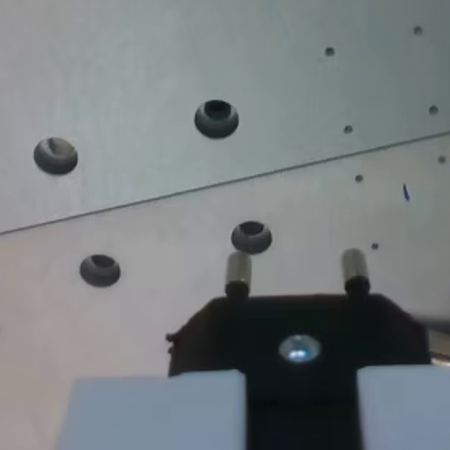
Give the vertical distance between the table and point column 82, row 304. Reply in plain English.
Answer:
Relative to the table, the height of point column 82, row 304 is 0.0 inches.
